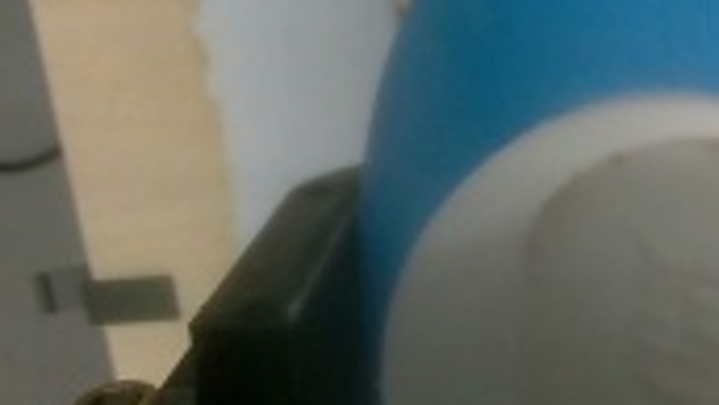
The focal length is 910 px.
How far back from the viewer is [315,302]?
0.079 metres

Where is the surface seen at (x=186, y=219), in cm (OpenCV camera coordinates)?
(-7.2, 0.7, 41.2)

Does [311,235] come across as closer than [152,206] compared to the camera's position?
Yes

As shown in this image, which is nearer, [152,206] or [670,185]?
[670,185]

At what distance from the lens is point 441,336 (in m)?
0.069

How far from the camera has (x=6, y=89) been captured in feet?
3.586

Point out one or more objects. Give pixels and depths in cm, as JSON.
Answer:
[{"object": "white cap", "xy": [679, 369], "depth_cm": 6.4}]

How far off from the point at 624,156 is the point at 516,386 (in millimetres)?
19

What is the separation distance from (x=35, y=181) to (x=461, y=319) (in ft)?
3.621

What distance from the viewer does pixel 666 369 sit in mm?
64

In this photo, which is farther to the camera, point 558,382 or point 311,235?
point 311,235

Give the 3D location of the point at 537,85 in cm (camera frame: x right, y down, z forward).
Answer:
(1.4, -0.9, 7.2)

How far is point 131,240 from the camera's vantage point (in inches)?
16.64

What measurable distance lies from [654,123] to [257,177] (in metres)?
0.331

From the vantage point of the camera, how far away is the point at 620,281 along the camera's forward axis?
0.209 ft

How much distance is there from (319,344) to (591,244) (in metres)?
0.027

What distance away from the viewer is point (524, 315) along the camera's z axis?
0.217 feet

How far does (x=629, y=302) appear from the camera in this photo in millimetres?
64
